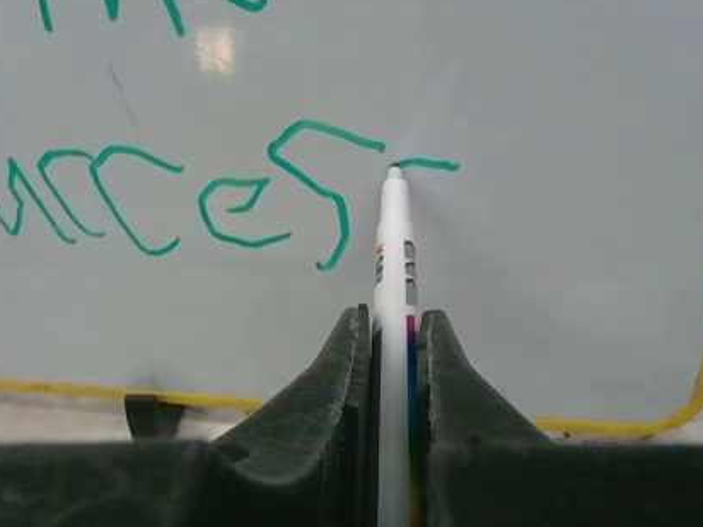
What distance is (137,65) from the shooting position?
7.84 inches

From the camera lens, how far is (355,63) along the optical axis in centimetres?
18.3

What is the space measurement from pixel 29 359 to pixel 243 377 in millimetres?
94

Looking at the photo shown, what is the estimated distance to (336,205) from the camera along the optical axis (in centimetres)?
21.6

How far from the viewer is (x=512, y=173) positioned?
19.3 centimetres

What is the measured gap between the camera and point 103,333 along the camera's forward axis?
0.282 m

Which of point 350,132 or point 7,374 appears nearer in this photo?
point 350,132

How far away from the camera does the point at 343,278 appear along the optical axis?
0.236 metres

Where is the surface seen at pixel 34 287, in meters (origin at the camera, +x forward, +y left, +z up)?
(0.273, 0.121, -0.009)

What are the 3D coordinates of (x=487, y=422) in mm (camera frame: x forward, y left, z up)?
(87, -18, -21)

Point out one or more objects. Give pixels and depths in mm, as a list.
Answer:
- marker (395, 236): 169 mm

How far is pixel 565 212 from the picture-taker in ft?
0.646

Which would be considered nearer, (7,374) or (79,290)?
(79,290)

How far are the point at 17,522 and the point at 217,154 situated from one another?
7.33 inches

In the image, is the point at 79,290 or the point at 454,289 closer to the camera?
the point at 454,289

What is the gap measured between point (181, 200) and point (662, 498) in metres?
0.213

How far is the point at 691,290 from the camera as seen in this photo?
0.204 meters

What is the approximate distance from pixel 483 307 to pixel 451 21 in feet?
0.331
